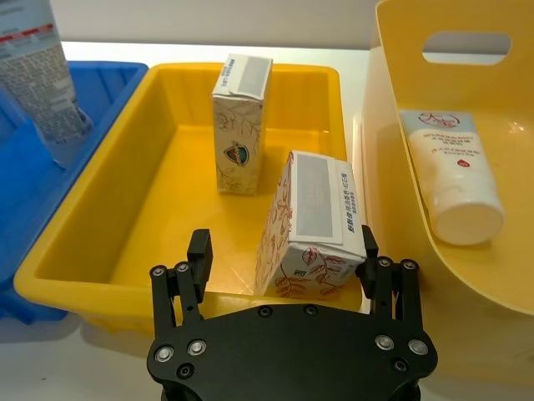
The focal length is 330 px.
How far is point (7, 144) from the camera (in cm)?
32.5
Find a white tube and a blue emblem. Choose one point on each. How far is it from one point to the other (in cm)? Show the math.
White tube: pixel (450, 171), depth: about 24.4 cm
Blue emblem: pixel (238, 154), depth: about 24.1 cm
Difference in the image plane: about 16.0 cm
Depth difference = 24.4 - 24.1 = 0.3 cm
Straight-line distance = sqrt(difference in the image plane^2 + depth difference^2) = sqrt(16.0^2 + 0.3^2) = 16.0 cm
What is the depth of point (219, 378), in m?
0.095
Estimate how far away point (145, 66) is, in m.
0.298
